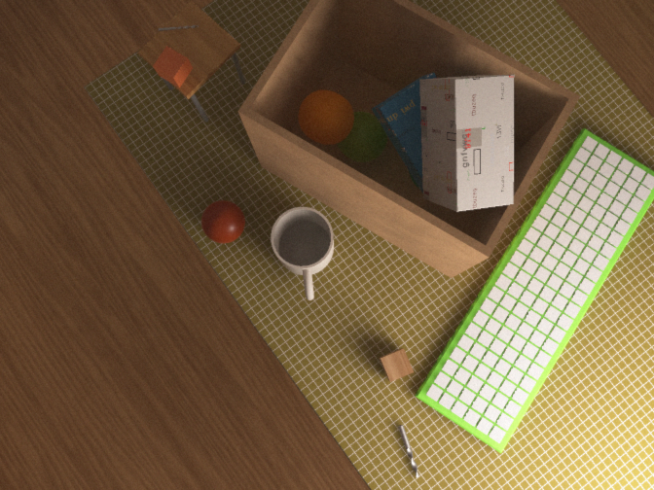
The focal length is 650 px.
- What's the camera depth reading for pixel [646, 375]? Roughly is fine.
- about 85cm
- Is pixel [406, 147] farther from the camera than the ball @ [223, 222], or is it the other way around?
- the ball @ [223, 222]
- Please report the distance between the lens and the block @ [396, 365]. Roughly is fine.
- about 83cm
